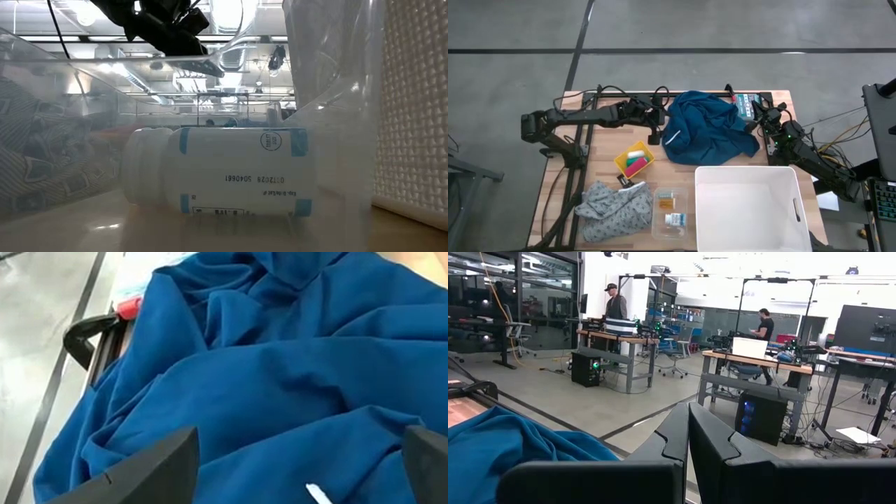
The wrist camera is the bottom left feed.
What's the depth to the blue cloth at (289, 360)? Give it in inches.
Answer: Its depth is about 10.3 inches.
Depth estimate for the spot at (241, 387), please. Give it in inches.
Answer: Close to 9.8 inches.
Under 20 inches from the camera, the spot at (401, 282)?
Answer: yes
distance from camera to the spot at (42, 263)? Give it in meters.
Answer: Close to 2.989 meters.
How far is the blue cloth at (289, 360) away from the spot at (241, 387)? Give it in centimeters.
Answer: About 4.1 centimeters, straight-line.
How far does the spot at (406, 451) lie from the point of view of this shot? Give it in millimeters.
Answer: It's about 100 millimeters away.
